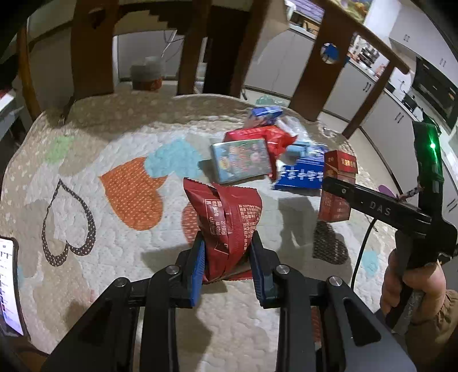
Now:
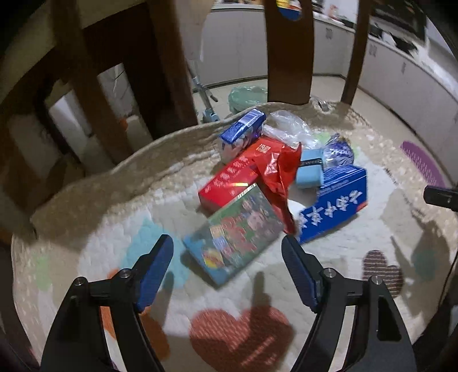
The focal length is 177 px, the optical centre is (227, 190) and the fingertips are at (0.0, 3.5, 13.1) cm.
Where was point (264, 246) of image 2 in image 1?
[255, 175]
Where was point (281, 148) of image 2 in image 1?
[284, 135]
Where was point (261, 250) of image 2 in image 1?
[252, 178]
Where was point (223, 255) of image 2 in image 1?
[231, 165]
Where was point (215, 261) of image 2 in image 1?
[225, 165]
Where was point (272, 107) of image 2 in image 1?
[289, 112]
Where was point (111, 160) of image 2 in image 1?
[177, 91]
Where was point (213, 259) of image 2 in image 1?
[225, 163]
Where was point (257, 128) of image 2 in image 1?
[273, 117]
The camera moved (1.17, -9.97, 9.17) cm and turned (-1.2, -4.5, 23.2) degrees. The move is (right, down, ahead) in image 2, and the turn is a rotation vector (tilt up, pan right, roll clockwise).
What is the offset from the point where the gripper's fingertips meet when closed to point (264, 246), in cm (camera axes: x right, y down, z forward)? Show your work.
Same point in image 1: (255, 175)
Lens distortion: small
With the camera's turn undone = (255, 175) rotated by (1.2, 4.5, -23.2) degrees = (260, 158)
Shift in y = 158 − 246 = -88 px
Pixels from centre = 158 − 190 = -32 px
Depth = (focal length × move down − pixels from centre × move ahead) ÷ shift = (177 × (-9.97) − (-32) × 9.17) ÷ (-88) = (-1764.69 − (-293.44)) ÷ (-88) = -1471.25 ÷ (-88) = 16.7 cm
Right of the camera ≈ 3.6 cm
Down from the camera ≈ 5.5 cm
From the fingertips = (right, down, depth) − fingertips = (3.6, 5.5, 16.7) − (0.0, 3.5, 13.1) = (3.6, 2.0, 3.6) cm
If I closed now, would that point be between the fingertips? no
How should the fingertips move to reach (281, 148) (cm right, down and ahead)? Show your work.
Same point in image 1: (284, 135)
Lens distortion: too large to triangulate
Depth ≈ 22.0 cm
Right of the camera ≈ 7.1 cm
Down from the camera ≈ -5.6 cm
From the fingertips = (right, down, depth) − fingertips = (7.1, -5.6, 22.0) − (0.0, 3.5, 13.1) = (7.1, -9.1, 8.9) cm
If I closed now, would that point be between the fingertips? no
